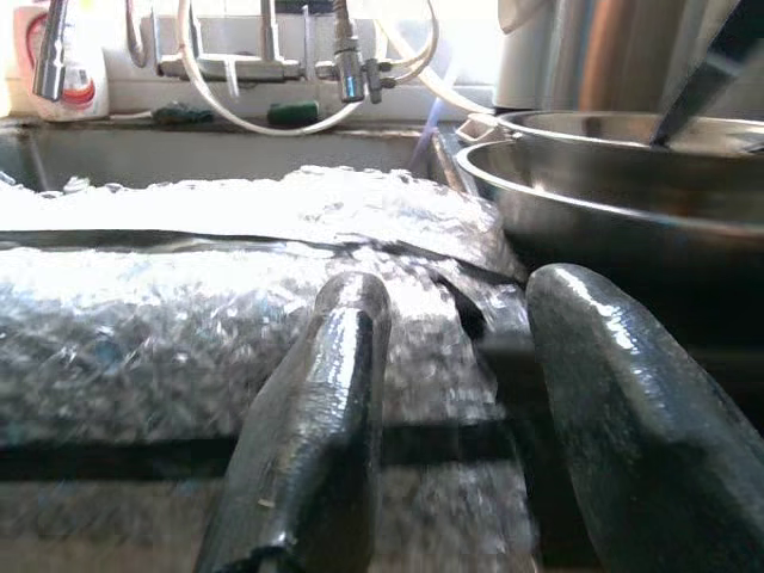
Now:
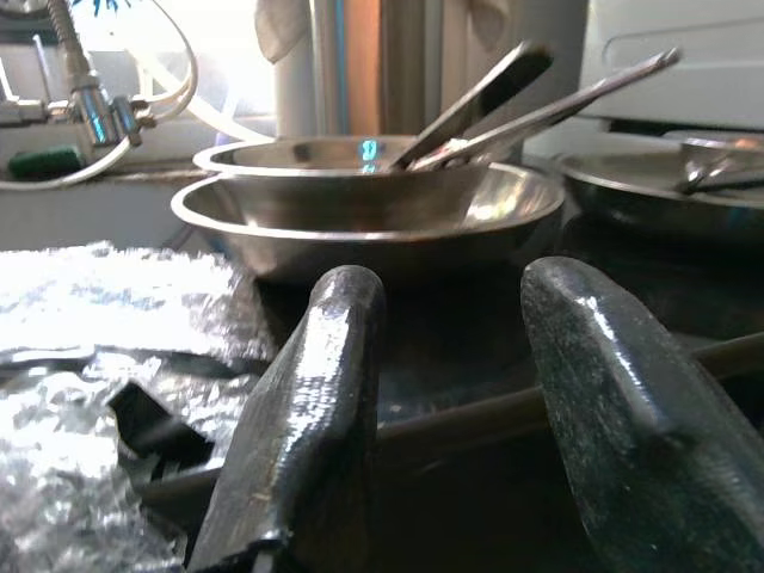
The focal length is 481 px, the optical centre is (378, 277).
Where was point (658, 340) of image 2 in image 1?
on the gripper
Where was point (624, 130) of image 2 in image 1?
out of view
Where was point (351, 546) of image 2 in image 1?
on the gripper
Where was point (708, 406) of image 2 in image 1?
on the gripper
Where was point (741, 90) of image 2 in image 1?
out of view
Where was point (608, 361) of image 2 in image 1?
on the gripper
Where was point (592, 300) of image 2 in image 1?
on the gripper
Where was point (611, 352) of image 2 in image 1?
on the gripper
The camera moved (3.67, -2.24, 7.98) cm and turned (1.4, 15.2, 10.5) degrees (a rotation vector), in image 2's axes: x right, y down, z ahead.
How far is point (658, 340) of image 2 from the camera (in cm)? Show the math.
Match in image 1: it moves with the camera, so can't triangulate
Depth by eye ≈ 6.3 cm
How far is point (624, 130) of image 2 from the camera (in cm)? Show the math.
Match in image 1: out of view, so can't triangulate
Depth by eye ≈ 50.9 cm
